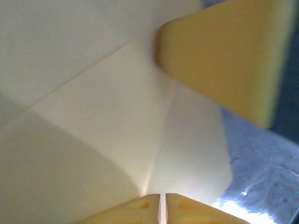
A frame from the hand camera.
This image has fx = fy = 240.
the sheet at pixel 84,93 distance (gripper tips) - 5.4 centimeters.
